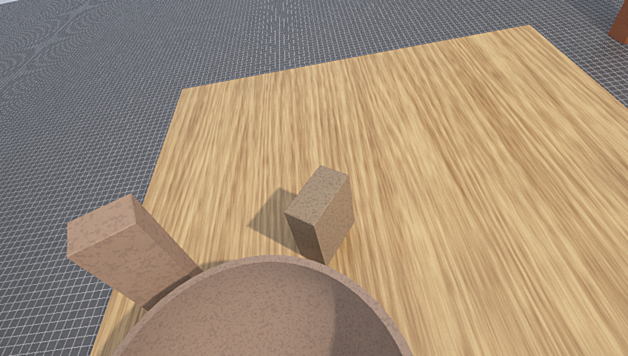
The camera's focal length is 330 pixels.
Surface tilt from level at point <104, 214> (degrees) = 0
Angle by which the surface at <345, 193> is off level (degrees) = 90
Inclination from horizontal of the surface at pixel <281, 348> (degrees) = 37
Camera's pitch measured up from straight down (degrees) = 42
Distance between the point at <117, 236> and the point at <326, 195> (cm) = 14
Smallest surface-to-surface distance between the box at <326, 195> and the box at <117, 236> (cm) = 8
